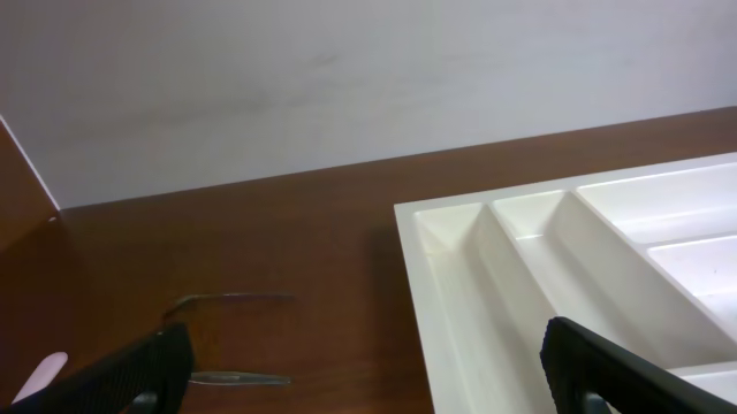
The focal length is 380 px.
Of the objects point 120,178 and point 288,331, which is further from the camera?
point 120,178

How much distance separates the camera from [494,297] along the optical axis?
1.072 ft

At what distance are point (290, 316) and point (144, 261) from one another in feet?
0.781

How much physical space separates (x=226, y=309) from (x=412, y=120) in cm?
38.6

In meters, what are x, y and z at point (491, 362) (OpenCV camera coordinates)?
(0.089, 0.114, 0.274)

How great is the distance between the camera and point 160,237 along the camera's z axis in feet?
1.648

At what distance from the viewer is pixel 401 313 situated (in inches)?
12.85

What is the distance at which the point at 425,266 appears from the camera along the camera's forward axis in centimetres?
30.3

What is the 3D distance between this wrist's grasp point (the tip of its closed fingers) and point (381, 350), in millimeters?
216

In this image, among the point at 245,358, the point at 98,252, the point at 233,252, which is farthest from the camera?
the point at 98,252

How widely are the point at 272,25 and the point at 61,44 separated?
0.976 ft

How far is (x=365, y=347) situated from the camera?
11.83 inches

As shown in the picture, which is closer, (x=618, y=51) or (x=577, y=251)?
(x=577, y=251)

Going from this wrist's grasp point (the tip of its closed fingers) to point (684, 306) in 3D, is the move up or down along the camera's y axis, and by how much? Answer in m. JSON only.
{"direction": "down", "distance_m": 0.029}

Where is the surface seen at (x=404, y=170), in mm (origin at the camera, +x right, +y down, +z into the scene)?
(53, -57, 566)

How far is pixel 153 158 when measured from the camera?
1.961 feet

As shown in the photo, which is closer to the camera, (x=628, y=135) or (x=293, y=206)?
(x=293, y=206)

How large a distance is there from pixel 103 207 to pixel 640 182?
0.756 meters

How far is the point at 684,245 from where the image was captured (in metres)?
0.280

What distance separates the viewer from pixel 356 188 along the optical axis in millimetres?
545

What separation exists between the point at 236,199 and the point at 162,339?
0.512 meters

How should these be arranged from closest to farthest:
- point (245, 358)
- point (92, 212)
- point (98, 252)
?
1. point (245, 358)
2. point (98, 252)
3. point (92, 212)

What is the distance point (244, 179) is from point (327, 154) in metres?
0.146

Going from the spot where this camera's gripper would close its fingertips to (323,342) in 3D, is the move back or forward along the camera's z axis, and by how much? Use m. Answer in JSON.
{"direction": "forward", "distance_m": 0.216}

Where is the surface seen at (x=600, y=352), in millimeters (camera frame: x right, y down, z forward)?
(46, 29, 73)

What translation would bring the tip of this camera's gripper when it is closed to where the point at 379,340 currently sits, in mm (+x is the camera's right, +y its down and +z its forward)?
(9, 74, 209)

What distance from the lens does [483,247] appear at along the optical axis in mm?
368
